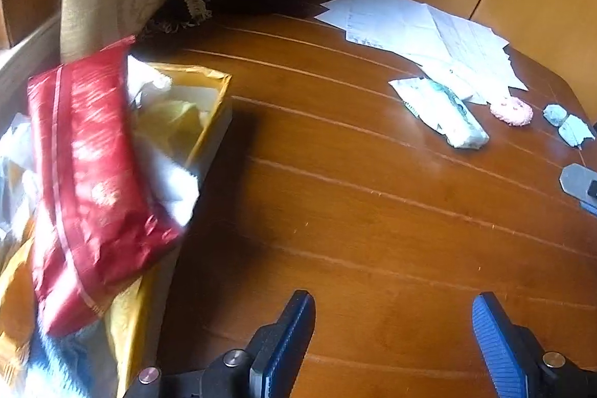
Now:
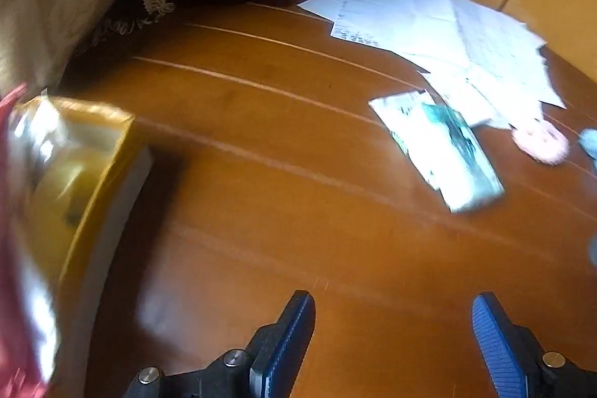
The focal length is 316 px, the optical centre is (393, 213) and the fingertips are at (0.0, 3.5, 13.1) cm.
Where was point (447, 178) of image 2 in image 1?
[449, 126]
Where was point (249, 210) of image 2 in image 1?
[314, 148]
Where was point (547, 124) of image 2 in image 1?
[515, 98]
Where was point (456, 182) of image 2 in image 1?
[457, 128]
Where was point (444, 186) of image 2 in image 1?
[448, 133]
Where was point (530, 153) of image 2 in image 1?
[505, 120]
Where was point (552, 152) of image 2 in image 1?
[521, 117]
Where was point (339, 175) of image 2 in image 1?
[373, 128]
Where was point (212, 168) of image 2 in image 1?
[281, 122]
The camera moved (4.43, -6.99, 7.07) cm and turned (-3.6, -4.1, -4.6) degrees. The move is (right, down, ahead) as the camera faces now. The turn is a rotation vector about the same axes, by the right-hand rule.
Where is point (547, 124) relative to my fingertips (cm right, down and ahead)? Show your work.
Same point in image 1: (515, 98)
Lens distortion: too large to triangulate
Depth by eye ≈ 27.5 cm
Right of the camera ≈ 15.1 cm
Down from the camera ≈ -8.8 cm
From the fingertips = (right, down, depth) − fingertips = (15.1, -8.8, 27.5) − (0.0, 3.5, 13.1) = (15.1, -12.3, 14.4) cm
Between the fingers? no
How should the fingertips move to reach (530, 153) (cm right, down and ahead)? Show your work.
Same point in image 1: (505, 120)
Lens distortion: too large to triangulate
Depth by eye ≈ 26.9 cm
Right of the camera ≈ 12.7 cm
Down from the camera ≈ -5.6 cm
From the fingertips = (right, down, depth) − fingertips = (12.7, -5.6, 26.9) − (0.0, 3.5, 13.1) = (12.7, -9.1, 13.8) cm
Between the fingers? no
